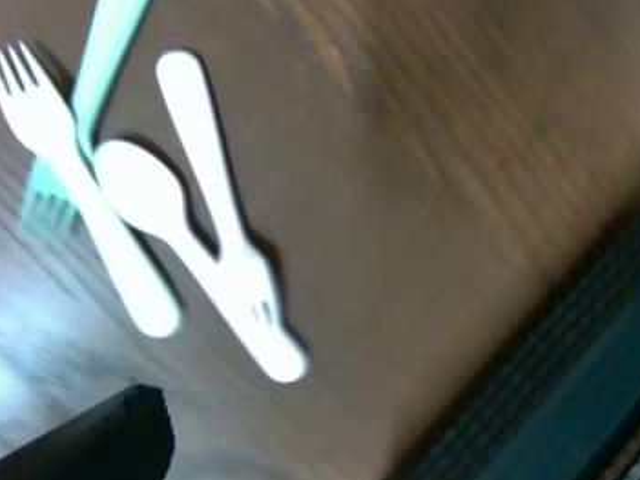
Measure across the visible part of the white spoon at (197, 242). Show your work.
Actual size ≈ 15.6 cm
Edges: (105, 143), (306, 359)
Size in the image = √((306 − 105)² + (359 − 143)²) = 295 px
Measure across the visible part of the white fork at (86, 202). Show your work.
Actual size ≈ 16.0 cm
Edges: (2, 51), (161, 336)
Size in the image = √((161 − 2)² + (336 − 51)²) = 326 px
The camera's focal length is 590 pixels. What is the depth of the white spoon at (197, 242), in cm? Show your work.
Depth = focal length × actual size / size in the image = 590 × 15.6 / 295 = 31.2 cm
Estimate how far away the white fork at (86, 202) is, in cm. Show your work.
Depth = focal length × actual size / size in the image = 590 × 16.0 / 326 = 29.0 cm
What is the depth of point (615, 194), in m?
0.389
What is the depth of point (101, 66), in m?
0.295
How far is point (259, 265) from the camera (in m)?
0.313
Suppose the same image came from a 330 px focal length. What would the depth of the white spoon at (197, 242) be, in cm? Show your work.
Depth = focal length × actual size / size in the image = 330 × 15.6 / 295 = 17.5 cm
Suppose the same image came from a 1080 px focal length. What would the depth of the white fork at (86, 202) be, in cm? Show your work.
Depth = focal length × actual size / size in the image = 1080 × 16.0 / 326 = 53.0 cm
